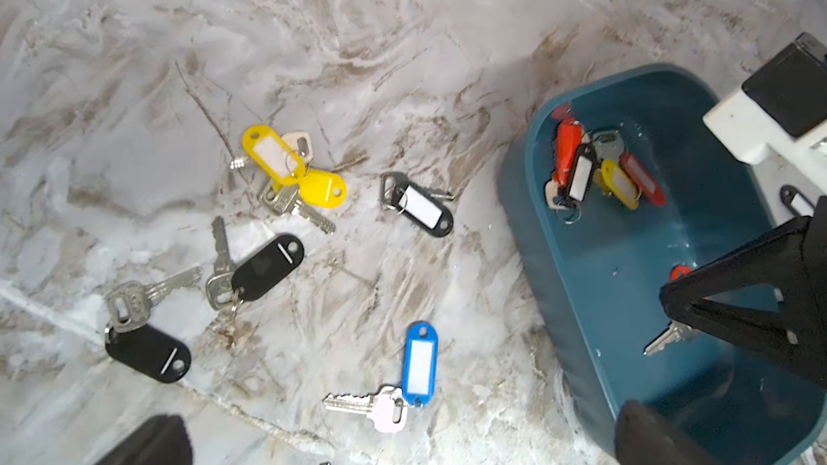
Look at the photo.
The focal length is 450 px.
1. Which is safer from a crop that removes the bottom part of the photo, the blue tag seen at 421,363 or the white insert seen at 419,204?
the white insert
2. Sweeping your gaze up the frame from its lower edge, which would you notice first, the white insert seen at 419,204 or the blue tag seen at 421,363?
the blue tag
